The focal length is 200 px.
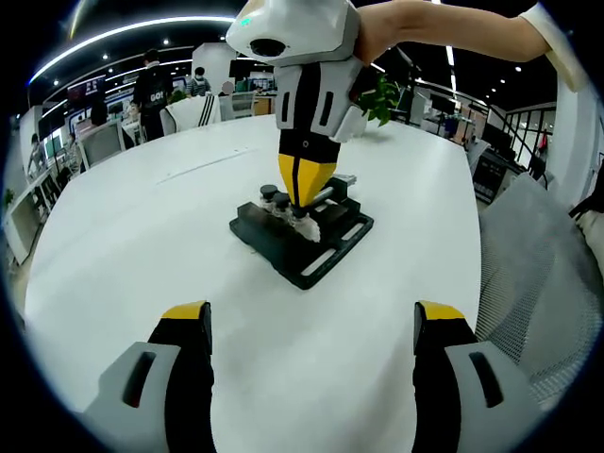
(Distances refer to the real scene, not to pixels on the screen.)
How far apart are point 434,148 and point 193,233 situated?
3.633 ft

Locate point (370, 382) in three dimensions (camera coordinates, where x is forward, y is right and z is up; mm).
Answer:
(109, 47, -126)

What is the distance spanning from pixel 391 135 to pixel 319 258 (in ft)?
3.121

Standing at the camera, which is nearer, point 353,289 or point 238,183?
point 353,289

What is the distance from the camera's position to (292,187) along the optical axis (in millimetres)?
171

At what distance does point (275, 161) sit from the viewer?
447mm

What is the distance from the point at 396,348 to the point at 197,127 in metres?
1.141

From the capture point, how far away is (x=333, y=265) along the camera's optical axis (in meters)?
0.207

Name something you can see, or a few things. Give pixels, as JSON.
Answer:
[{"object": "mesh chair", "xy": [528, 274]}]

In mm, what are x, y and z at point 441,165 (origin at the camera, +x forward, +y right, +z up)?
(603, 489, 197)

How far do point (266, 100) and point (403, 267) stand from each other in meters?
5.213

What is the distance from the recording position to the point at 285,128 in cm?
15.7

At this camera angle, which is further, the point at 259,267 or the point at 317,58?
the point at 259,267

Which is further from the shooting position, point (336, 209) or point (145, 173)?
point (145, 173)

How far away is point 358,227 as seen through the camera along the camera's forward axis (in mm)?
265

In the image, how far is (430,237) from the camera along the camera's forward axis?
0.855ft

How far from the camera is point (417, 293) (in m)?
0.181

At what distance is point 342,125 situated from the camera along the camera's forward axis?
125mm
